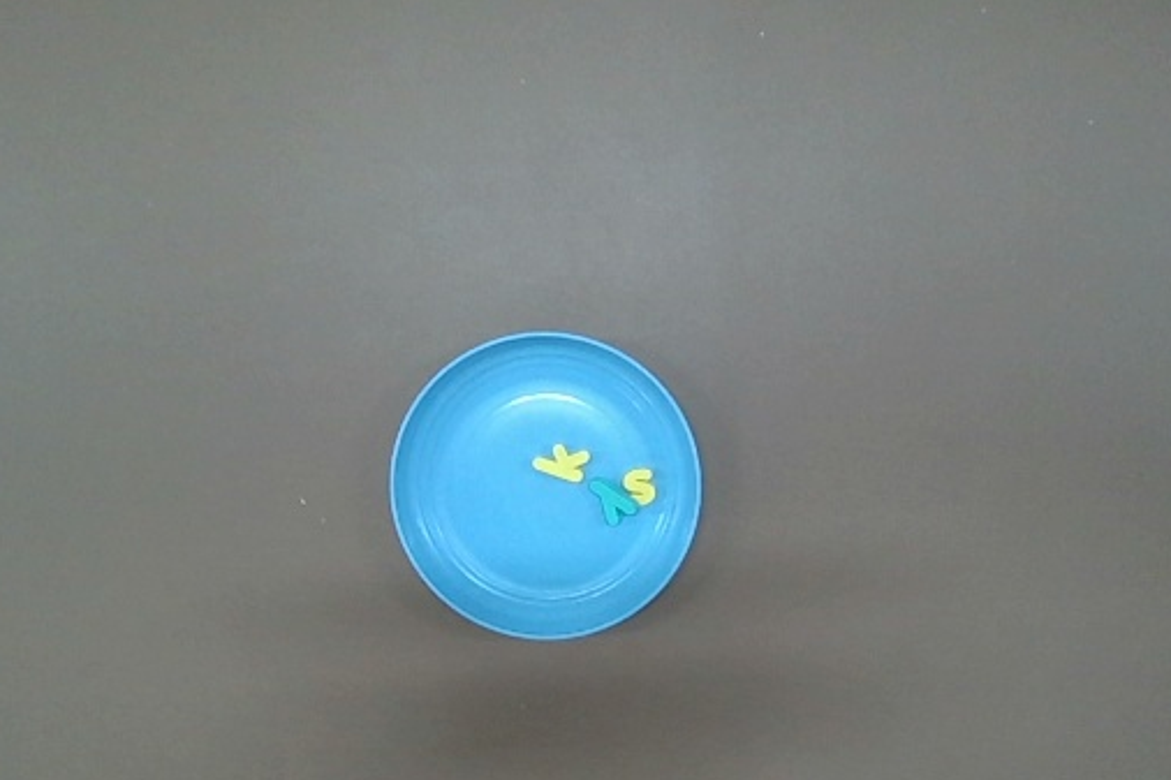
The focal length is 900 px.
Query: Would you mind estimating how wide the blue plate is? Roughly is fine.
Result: Close to 199 mm.
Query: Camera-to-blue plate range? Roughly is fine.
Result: Somewhere near 591 mm.
